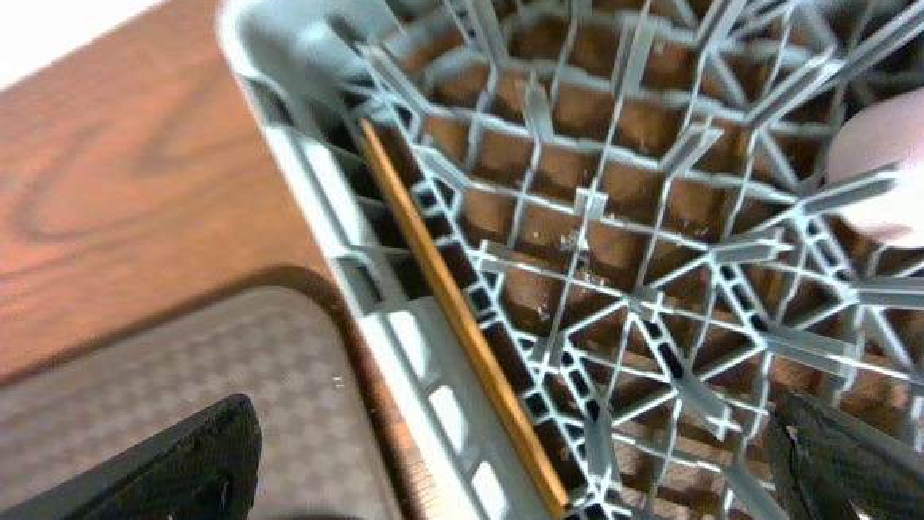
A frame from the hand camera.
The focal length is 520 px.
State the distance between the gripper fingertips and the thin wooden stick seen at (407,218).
The Euclidean distance from the gripper fingertips to the thin wooden stick seen at (407,218) is 8.4 inches.
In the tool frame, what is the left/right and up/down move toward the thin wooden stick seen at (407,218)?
To center the thin wooden stick seen at (407,218) on the tool axis, the gripper moves 2.2 inches to the left and 1.4 inches down.
